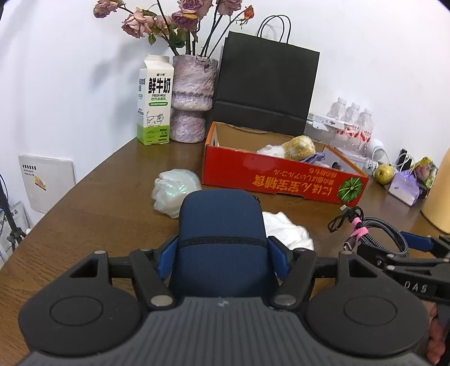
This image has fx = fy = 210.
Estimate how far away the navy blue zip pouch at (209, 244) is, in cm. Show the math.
True size: about 5.7 cm
Edges: (176, 245), (267, 243)
Apparent size = sqrt((267 - 176)^2 + (245 - 243)^2) = 91 px
Distance from the camera = focal length * true size / apparent size = 210 * 5.7 / 91 = 13.2 cm
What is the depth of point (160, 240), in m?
0.225
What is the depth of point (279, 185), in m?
0.354
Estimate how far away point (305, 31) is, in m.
0.492
